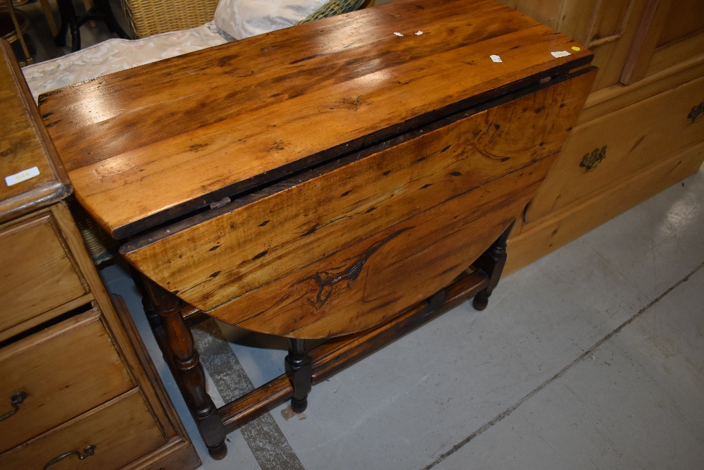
[request] What's nearer the camera in this picture, the table foot located at 187,368 or the wooden stretcher rail located at 343,351?
[reply] The table foot
[request] The point at 222,378 — depth? Measure in m.
[reply] 1.90 m
[request] Is the point at 480,68 nearer the camera than the point at 6,244 is? Reply YES or NO.
[reply] NO
[request] I want to know how far the point at 180,354 is from the camera. Measure in m.
[reply] 1.47 m
[request] Roughly how far is the wooden stretcher rail located at 343,351 from the table foot located at 187,368 in the actual scene? Measure in m.
[reply] 0.41 m
